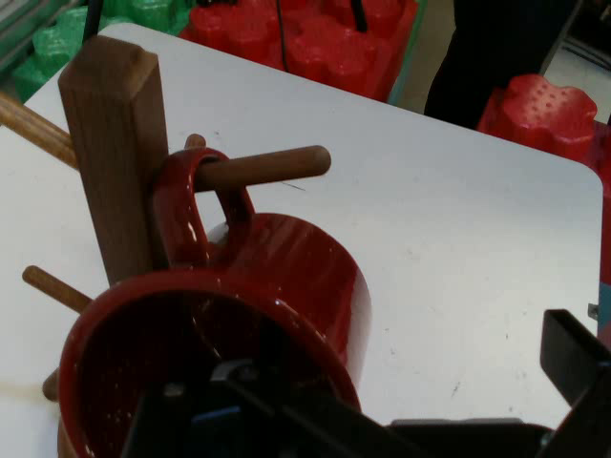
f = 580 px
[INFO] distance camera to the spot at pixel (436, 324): 492 mm.
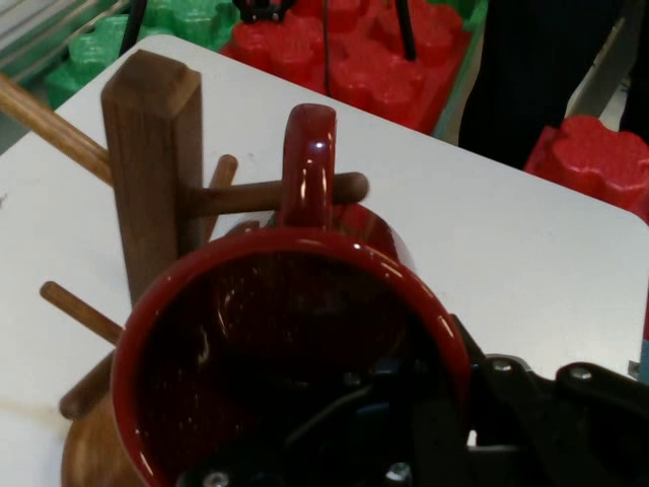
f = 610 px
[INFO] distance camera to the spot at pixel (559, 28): 781 mm.
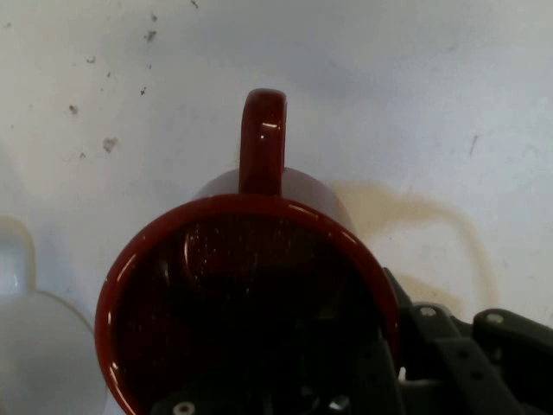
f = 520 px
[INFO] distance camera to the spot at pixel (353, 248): 140 mm.
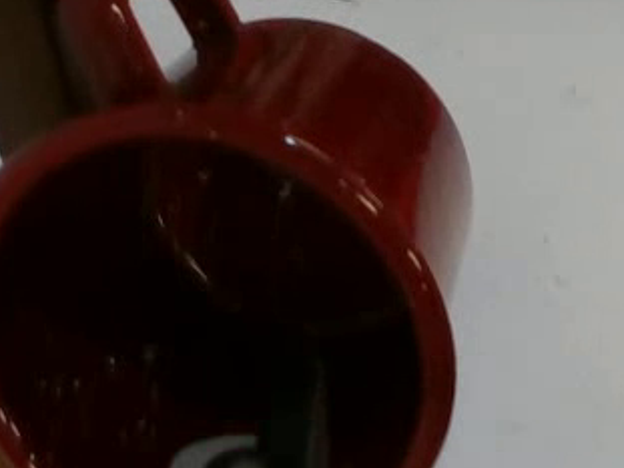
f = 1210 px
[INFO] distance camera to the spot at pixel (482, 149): 559 mm.
